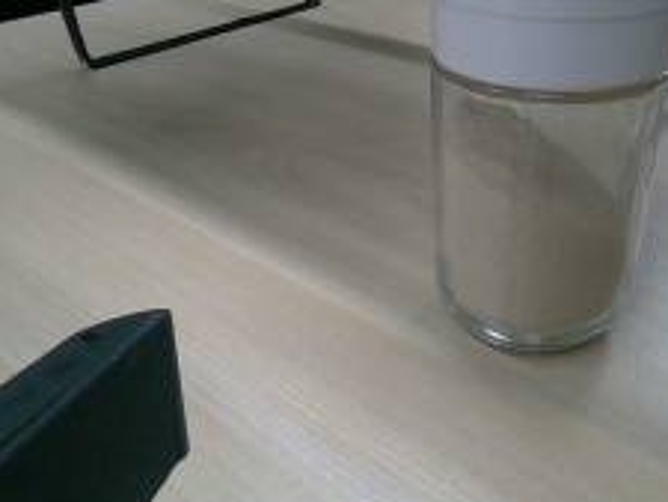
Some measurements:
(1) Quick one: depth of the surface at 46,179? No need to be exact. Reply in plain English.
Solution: Depth: 10 inches.
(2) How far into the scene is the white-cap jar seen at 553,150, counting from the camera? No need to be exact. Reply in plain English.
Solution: I'd estimate 5 inches.
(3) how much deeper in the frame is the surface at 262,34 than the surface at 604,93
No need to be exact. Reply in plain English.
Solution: The surface at 262,34 is farther by 11 inches.
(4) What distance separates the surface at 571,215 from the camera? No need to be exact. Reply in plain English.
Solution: It's about 5 inches away.
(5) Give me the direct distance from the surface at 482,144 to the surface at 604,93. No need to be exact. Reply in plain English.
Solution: About 1 inch apart.
